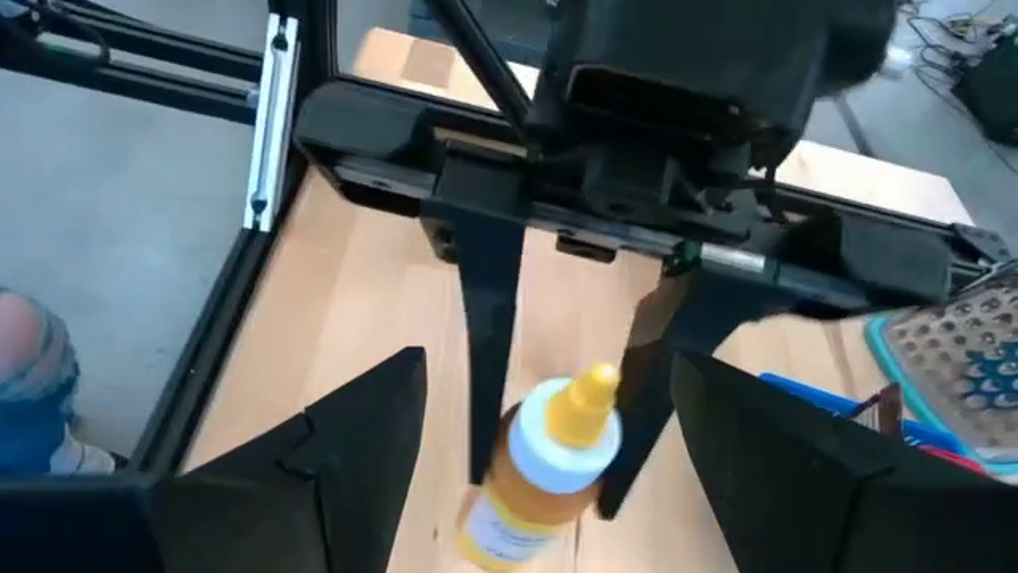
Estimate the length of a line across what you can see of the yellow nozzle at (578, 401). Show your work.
True size: about 1.4 cm
Opposite edges: (558, 393), (608, 413)
Apparent size = sqrt((608 - 558)^2 + (413 - 393)^2) = 54 px
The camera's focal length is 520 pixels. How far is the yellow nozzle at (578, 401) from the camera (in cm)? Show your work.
Depth = focal length * true size / apparent size = 520 * 1.4 / 54 = 13.5 cm
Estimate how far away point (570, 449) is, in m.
0.136
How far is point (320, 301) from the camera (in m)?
0.367
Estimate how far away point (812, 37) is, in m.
0.093
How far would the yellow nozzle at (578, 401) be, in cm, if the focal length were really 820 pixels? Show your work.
Depth = focal length * true size / apparent size = 820 * 1.4 / 54 = 21.3 cm
